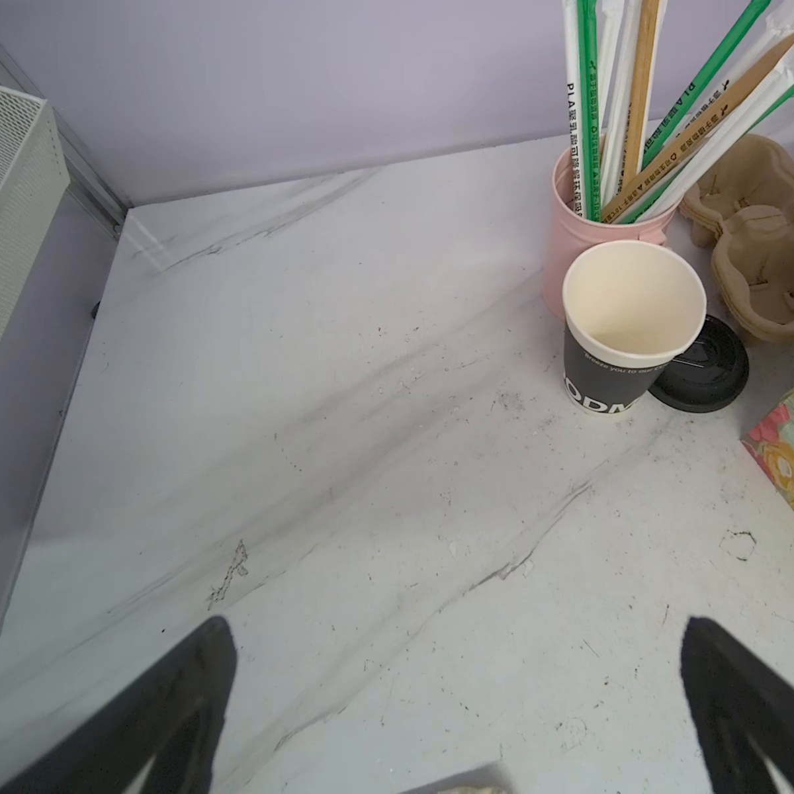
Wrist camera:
Measure how far the black lid at pixel x=701, y=382 is from the gripper's fingertips.
[A] 13.0 centimetres
[B] 32.9 centimetres
[C] 20.7 centimetres
B

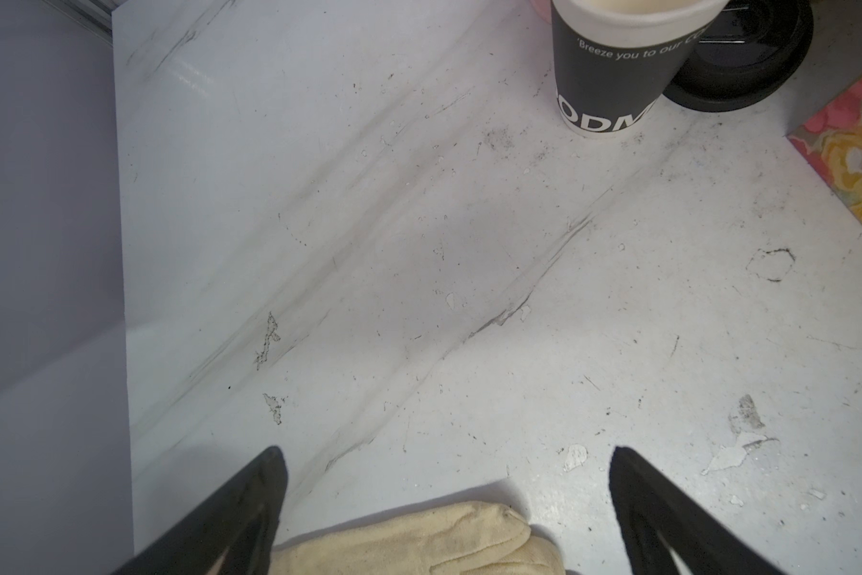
Measure how far the black paper cup at pixel x=620, y=54 is from the gripper's fingertips.
[A] 4.5 centimetres
[B] 17.5 centimetres
[C] 8.9 centimetres
[D] 34.4 centimetres
B

